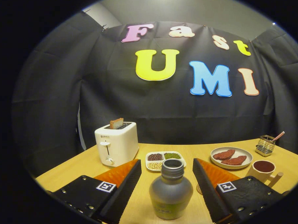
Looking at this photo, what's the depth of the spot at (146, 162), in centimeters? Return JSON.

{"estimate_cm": 36.3}

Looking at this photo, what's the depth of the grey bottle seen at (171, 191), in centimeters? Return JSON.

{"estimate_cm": 9.7}

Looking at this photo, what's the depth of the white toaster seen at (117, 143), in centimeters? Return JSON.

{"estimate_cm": 33.1}

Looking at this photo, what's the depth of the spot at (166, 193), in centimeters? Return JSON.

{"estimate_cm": 9.6}

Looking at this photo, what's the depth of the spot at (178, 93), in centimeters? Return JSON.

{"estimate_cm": 65.4}

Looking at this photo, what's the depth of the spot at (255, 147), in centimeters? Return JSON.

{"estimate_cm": 34.6}

